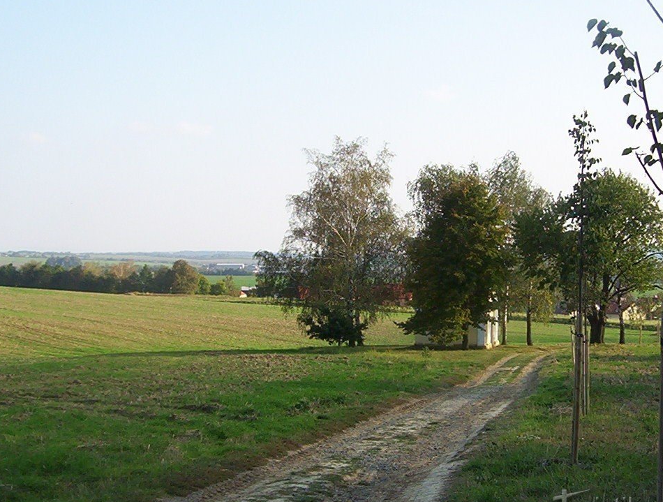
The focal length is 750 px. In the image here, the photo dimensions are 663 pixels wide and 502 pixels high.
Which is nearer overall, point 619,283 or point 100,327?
point 619,283

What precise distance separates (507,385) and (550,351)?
24.7 meters

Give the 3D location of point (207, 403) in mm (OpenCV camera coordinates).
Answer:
(-3146, 3867, 19055)

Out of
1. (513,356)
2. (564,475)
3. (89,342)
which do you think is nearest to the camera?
(564,475)

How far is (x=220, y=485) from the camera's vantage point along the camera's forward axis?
451 inches

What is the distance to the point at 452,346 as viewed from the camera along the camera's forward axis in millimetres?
51411

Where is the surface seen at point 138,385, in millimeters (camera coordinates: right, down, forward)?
(-6052, 4229, 23605)

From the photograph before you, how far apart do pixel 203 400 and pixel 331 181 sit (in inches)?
1187

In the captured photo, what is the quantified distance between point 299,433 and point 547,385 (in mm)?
12387

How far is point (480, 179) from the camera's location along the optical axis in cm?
5689

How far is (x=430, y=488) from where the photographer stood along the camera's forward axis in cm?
1112

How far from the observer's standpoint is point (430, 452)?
14.7 m

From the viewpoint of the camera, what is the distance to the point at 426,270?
45.2 meters

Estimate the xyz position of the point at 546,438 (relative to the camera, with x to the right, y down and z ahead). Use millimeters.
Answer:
(4034, 3503, 13873)

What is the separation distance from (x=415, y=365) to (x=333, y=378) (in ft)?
24.4

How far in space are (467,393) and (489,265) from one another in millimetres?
21661

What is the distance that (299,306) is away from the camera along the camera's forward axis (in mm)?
47325

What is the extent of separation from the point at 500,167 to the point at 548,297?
11.3m

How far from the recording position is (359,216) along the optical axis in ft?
158

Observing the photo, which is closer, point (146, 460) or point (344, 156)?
point (146, 460)

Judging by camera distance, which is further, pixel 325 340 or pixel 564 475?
pixel 325 340

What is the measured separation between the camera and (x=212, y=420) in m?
16.6

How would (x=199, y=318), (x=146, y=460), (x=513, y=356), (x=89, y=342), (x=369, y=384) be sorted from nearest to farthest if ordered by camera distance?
(x=146, y=460)
(x=369, y=384)
(x=513, y=356)
(x=89, y=342)
(x=199, y=318)
